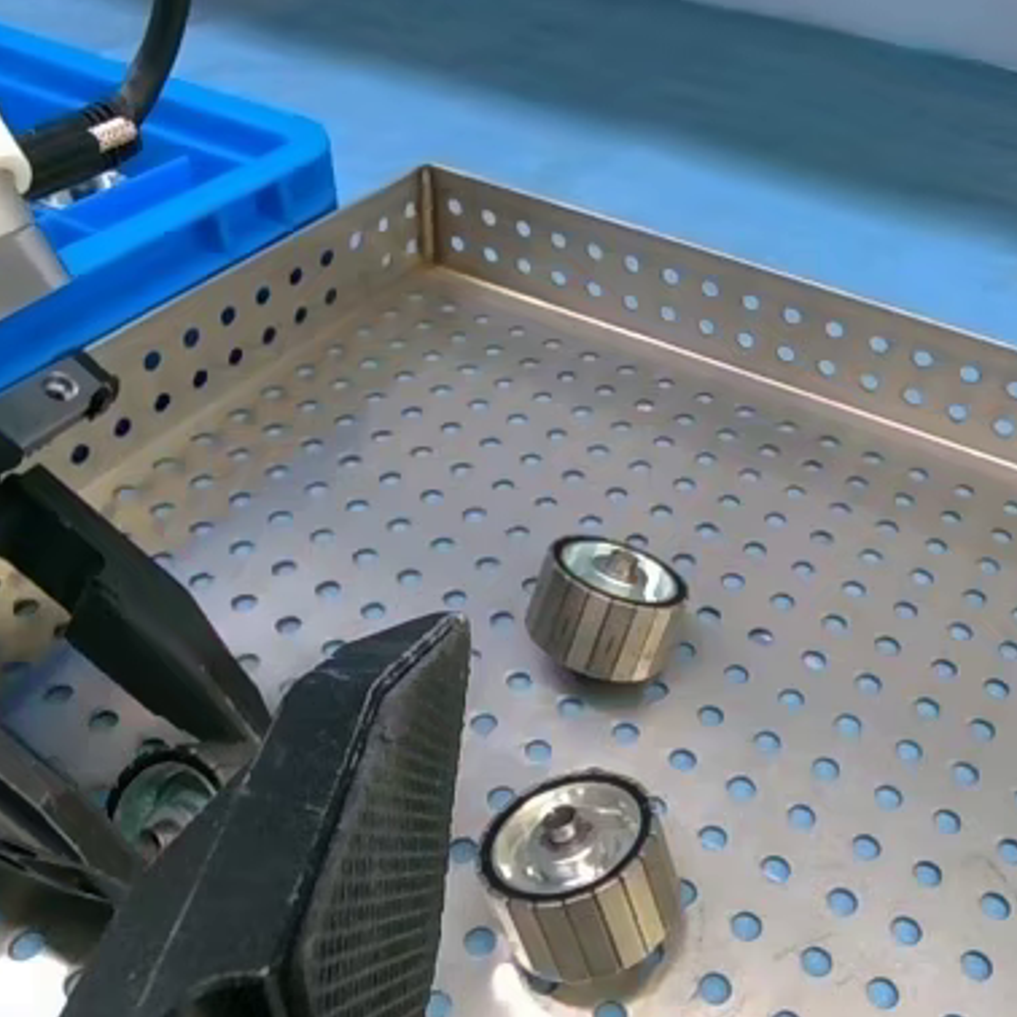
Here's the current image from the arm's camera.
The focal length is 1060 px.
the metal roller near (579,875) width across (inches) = 1.3
